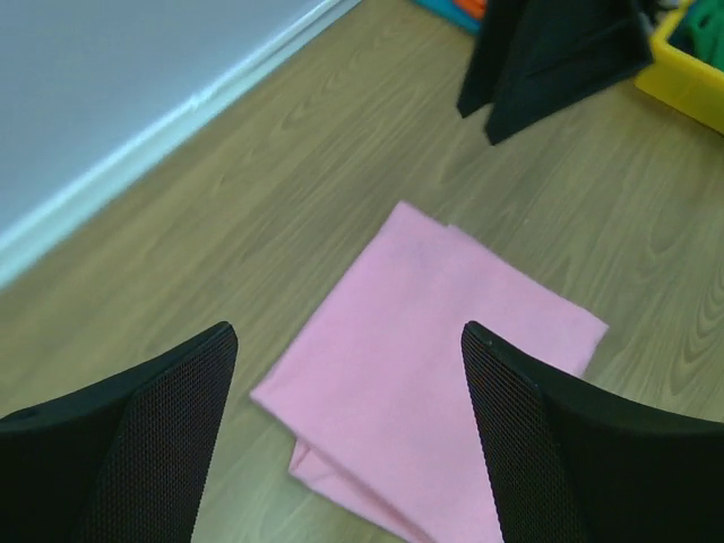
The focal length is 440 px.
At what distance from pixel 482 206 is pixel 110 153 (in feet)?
1.282

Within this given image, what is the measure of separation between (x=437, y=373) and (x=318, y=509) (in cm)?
14.5

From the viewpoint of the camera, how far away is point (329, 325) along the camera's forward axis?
15.77 inches

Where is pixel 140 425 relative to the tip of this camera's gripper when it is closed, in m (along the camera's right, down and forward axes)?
(-0.038, 0.013, -0.063)

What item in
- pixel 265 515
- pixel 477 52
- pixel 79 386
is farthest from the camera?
pixel 79 386

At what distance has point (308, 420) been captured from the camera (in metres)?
0.367

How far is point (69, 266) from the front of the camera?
16.42 inches

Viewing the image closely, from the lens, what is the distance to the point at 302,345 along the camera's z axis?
392mm

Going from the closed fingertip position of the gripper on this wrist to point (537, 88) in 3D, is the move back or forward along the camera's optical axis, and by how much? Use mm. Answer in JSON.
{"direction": "forward", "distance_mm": 75}

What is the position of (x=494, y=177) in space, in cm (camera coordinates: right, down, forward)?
(13.8, -10.7, 46.9)

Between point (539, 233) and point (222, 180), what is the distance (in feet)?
1.079

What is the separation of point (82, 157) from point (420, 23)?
0.428 metres

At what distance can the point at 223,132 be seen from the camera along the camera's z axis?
1.589ft

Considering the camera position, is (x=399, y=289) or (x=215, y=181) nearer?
(x=399, y=289)

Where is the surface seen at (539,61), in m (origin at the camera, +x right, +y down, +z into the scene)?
(0.086, -0.108, 0.218)

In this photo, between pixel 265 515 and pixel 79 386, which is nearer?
pixel 265 515

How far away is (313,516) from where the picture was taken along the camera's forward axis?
339 millimetres

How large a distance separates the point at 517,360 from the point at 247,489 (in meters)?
0.309

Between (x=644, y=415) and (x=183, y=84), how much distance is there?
1.708 feet

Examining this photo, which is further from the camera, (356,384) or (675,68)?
(675,68)

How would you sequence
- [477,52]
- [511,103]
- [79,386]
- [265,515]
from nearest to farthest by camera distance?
[511,103] < [477,52] < [265,515] < [79,386]

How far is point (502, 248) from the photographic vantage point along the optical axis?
436 millimetres

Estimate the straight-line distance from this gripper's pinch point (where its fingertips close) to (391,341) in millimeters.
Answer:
252

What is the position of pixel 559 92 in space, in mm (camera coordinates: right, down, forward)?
(99, -95, 224)

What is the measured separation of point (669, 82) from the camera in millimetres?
490

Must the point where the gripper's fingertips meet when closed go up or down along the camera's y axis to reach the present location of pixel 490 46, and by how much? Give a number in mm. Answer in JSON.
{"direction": "up", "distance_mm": 167}

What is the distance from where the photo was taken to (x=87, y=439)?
0.230 feet
